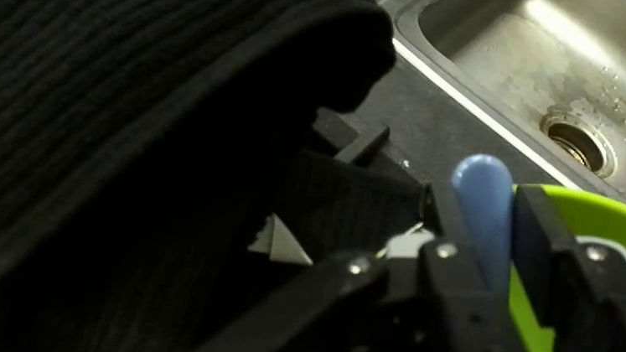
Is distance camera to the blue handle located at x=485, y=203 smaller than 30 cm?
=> yes
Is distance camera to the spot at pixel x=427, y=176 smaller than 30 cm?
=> no
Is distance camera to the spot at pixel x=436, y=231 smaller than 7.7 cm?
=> no
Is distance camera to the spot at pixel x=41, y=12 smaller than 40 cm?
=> yes
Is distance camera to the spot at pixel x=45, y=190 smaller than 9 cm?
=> no
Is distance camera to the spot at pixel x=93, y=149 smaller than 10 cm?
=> no
